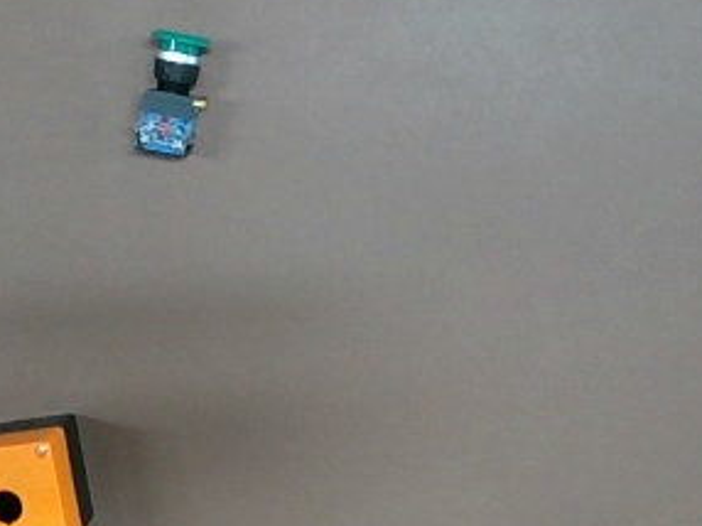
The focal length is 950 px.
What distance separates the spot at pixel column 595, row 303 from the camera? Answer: 654 mm.
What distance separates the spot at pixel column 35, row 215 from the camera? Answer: 637 mm.
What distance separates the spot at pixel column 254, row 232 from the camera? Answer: 642 mm.
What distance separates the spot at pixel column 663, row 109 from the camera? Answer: 636 mm.
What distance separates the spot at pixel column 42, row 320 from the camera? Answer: 647 mm.
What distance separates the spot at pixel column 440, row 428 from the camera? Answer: 664 mm.
